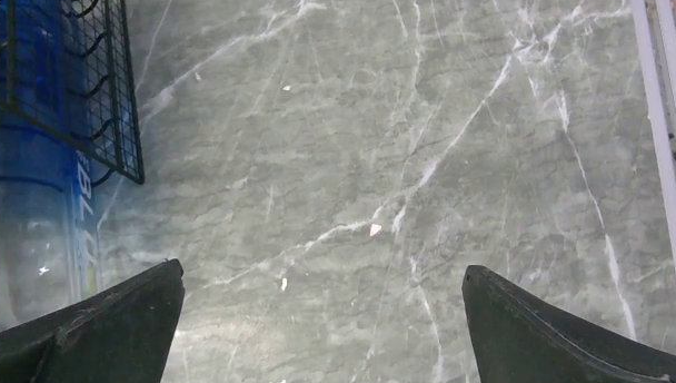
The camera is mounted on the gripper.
Q: What's the depth to the spot at pixel 123,315?
A. 7.6 cm B. 10.8 cm
A: B
Q: Could you estimate how far the spot at pixel 260,311 is from the camera?
A. 33.6 cm B. 50.2 cm C. 22.5 cm D. 15.0 cm
A: A
Q: How far does the spot at pixel 583,173 lie from the point of view of this shot?
A. 88.7 cm B. 33.6 cm C. 54.6 cm D. 20.7 cm
A: B
Q: Depth reading at the spot at pixel 588,82?
A. 35.5 cm B. 91.8 cm C. 57.1 cm D. 22.1 cm
A: A
Q: Guess how far the spot at pixel 336,278 is from the lens.
A. 33.6 cm B. 47.6 cm C. 67.4 cm
A: A
Q: For this image, determine the depth of the spot at pixel 172,252.
A. 66.4 cm B. 10.4 cm C. 35.8 cm D. 19.3 cm
A: C
Q: Estimate the distance between the camera and the spot at pixel 356,204.
A. 18.1 cm B. 9.3 cm C. 35.0 cm D. 67.9 cm
A: C
